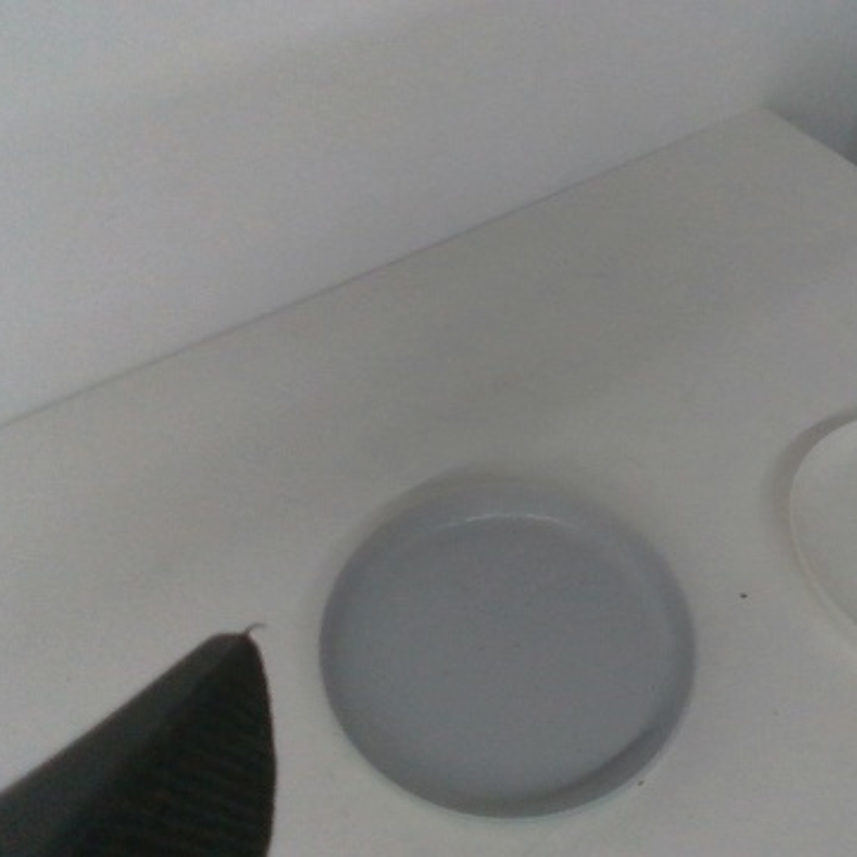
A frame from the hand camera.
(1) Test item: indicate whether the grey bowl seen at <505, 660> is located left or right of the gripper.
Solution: left
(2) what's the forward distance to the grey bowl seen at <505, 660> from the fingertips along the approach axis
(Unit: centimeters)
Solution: approx. 36.7 cm
